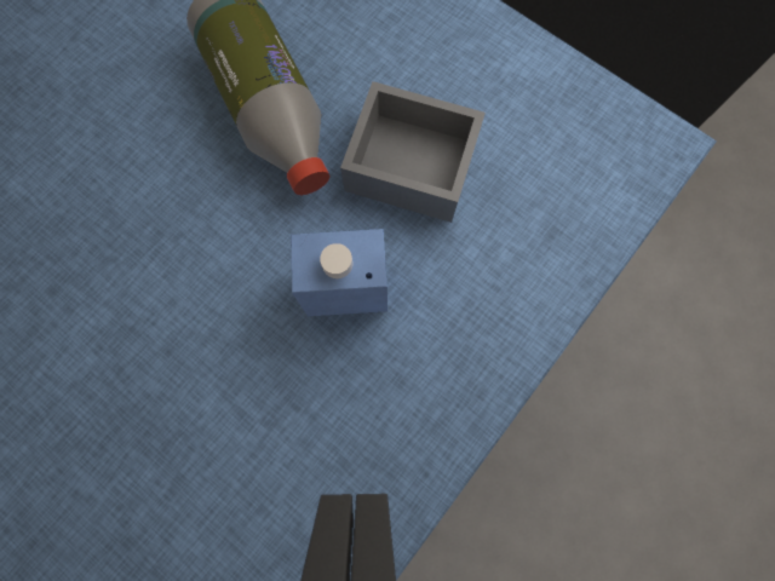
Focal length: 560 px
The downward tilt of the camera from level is 76°.
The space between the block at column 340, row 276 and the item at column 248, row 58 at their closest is 5.0cm.
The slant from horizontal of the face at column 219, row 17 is 13°.
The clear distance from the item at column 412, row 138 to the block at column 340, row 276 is 4.8cm.
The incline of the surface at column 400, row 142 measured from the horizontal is 0°.
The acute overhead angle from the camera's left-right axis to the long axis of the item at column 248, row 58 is 63°.
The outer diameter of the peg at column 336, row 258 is 2.0cm.
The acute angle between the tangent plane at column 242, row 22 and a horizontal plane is 13°.
